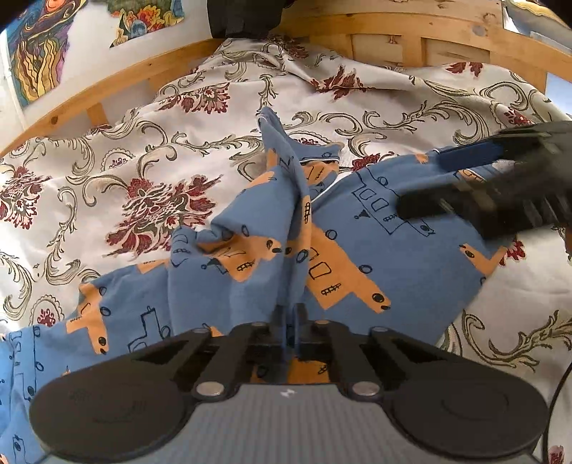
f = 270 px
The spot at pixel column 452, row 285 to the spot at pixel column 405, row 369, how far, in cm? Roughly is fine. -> 14 cm
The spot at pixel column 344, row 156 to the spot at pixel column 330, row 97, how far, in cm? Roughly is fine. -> 16 cm
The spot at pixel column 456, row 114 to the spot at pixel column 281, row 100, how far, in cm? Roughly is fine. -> 28 cm
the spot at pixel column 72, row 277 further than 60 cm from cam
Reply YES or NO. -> NO
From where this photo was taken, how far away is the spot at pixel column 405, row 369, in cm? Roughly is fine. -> 6 cm
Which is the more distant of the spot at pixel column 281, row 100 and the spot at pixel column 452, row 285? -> the spot at pixel column 281, row 100
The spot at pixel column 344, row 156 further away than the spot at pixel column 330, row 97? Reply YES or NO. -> NO
